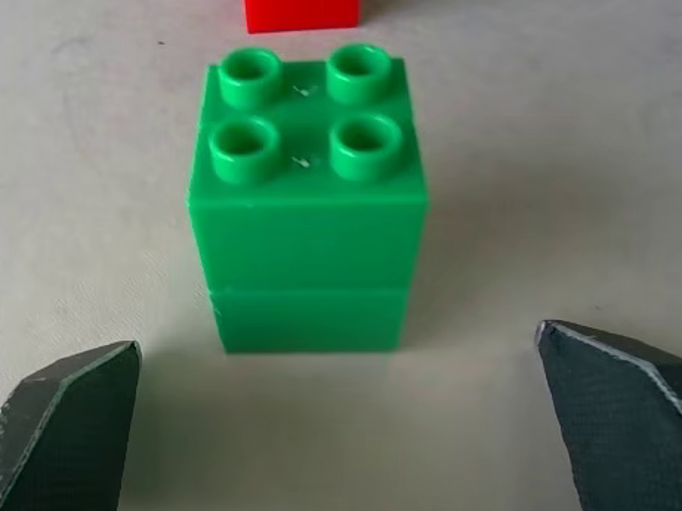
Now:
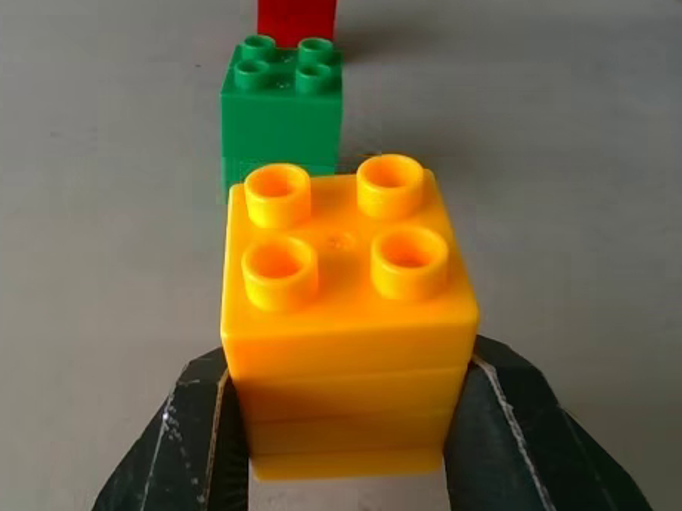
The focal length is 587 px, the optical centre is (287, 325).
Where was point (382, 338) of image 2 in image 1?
moved
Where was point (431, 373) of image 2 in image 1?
moved
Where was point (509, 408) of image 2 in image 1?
on the gripper
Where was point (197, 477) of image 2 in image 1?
on the gripper
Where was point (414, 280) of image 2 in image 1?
moved
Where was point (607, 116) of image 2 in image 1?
out of view
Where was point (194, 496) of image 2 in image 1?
on the gripper
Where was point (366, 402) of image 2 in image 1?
moved
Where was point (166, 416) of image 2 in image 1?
on the gripper
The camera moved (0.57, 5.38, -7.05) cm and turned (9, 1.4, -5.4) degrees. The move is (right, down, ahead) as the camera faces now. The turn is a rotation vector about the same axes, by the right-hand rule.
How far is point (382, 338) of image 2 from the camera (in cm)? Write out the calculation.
Match in image 1: it moved, so can't triangulate
Depth ≈ 7.5 cm
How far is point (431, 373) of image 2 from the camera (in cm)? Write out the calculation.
Match in image 1: it moved, so can't triangulate
Depth ≈ 8.0 cm
